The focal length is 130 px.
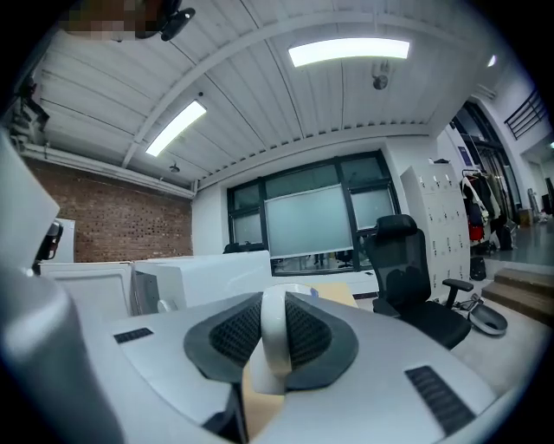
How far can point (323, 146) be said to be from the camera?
7.092 ft

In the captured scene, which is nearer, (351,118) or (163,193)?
(351,118)

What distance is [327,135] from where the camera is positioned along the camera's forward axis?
2.07m

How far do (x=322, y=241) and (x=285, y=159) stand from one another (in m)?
1.77

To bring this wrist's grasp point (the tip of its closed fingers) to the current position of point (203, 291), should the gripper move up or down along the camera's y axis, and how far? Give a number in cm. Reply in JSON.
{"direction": "down", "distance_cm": 4.8}

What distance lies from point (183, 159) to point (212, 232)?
176.4 cm

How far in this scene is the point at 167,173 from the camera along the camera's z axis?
2.49 m

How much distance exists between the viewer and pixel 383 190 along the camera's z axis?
2.04 metres

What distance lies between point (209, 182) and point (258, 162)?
1430 millimetres

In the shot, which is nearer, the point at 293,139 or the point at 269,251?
the point at 293,139

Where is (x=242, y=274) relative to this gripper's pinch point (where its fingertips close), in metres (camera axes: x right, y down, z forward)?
(-0.066, 0.053, 0.177)

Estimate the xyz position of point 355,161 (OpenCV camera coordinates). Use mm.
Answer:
(1692, -1390, 2341)

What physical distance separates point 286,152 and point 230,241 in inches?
92.73

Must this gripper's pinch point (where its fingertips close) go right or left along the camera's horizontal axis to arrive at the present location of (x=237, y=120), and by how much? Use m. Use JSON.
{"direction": "left", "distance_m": 0.566}

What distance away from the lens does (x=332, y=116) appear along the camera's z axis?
1.67m

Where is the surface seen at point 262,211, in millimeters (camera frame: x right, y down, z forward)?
(-273, -362, 2858)

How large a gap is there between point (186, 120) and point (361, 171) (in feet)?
10.06

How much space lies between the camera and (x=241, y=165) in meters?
2.71

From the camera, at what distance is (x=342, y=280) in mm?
2084

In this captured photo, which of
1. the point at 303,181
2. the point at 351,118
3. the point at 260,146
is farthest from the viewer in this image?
the point at 303,181

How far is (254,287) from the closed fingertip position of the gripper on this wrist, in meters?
0.24

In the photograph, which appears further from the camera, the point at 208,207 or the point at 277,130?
the point at 208,207

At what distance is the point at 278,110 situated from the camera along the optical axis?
61.48 inches

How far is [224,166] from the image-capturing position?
2.79m

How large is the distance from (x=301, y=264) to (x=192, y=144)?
3092 millimetres

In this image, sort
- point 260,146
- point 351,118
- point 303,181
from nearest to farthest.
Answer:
point 351,118
point 260,146
point 303,181

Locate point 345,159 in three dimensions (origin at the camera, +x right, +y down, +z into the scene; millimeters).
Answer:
(1475, -1429, 2358)
